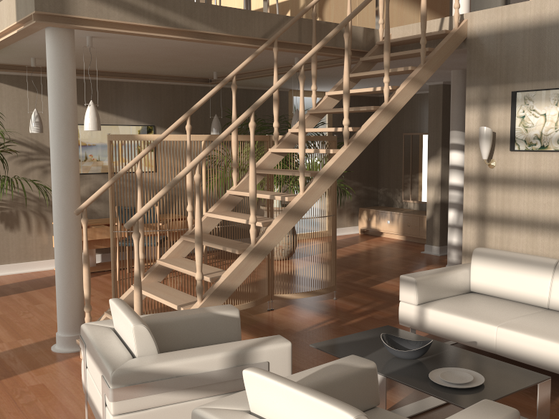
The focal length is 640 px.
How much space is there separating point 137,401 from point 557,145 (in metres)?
3.65

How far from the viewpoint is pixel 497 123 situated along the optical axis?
5.27 meters

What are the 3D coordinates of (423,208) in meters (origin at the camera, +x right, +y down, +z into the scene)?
(2.38, -0.01, 10.41)

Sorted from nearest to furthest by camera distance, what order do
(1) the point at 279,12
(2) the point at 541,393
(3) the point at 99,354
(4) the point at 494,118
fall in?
(3) the point at 99,354 → (2) the point at 541,393 → (4) the point at 494,118 → (1) the point at 279,12

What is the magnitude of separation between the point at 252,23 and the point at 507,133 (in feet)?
7.69

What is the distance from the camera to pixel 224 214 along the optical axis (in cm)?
502

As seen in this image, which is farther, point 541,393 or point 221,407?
point 541,393

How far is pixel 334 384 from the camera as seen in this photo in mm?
2711

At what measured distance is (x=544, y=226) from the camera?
196 inches

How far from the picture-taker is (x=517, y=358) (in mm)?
3972

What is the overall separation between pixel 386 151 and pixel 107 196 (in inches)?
194

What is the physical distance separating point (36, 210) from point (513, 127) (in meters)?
5.69

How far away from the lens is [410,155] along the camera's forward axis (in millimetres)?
10549

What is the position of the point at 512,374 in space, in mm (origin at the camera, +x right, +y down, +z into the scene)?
(1283, 914, 3450)

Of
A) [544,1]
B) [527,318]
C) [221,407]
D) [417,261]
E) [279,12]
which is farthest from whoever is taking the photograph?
[417,261]

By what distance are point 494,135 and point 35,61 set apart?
15.8 ft

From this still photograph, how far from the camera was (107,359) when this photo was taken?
118 inches

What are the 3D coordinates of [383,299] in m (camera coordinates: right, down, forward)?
(1.06, 0.91, 6.39)

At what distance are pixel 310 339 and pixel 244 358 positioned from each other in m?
2.09

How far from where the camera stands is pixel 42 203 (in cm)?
798

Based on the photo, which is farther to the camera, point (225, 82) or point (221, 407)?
point (225, 82)

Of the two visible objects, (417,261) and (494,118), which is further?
(417,261)

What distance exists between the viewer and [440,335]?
449 cm
